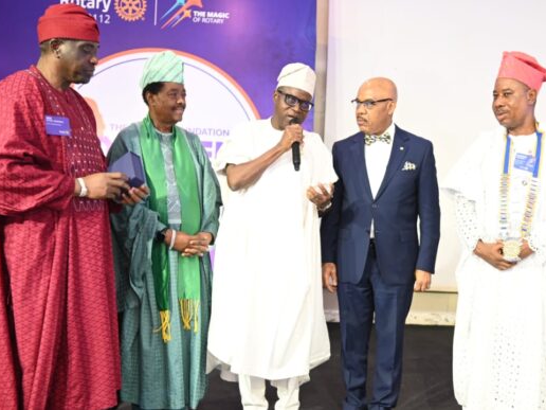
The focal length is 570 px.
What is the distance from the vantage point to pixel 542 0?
5308 millimetres

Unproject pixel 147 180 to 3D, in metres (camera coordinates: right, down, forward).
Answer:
(-0.58, -0.11, 2.64)

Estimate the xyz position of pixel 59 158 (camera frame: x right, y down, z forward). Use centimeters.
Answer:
(-81, -18, 215)

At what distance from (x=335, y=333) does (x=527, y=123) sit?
2920mm

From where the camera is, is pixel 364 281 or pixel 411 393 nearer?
pixel 364 281

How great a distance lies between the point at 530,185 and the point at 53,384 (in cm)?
222

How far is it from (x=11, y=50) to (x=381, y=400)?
4341 mm

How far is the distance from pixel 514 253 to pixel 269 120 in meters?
1.32

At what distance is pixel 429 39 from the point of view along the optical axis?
533 centimetres

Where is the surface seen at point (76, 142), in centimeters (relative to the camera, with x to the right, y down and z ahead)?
(-77, -24, 222)

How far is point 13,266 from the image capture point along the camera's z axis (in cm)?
204

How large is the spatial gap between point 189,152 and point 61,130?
0.76 m

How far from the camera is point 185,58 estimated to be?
514 centimetres

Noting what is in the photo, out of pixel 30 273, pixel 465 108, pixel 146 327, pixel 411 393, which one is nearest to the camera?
pixel 30 273

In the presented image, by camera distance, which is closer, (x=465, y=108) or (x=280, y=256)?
(x=280, y=256)

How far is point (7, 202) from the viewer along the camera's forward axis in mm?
1973

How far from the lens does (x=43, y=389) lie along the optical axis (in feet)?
6.59

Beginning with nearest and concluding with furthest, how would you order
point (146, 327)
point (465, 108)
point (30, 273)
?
point (30, 273)
point (146, 327)
point (465, 108)

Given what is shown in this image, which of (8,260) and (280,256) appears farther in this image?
(280,256)

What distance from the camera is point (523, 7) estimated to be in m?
5.31

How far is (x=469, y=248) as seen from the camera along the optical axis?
2816 millimetres

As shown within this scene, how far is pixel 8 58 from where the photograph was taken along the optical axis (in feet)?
16.8

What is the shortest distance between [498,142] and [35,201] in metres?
2.12
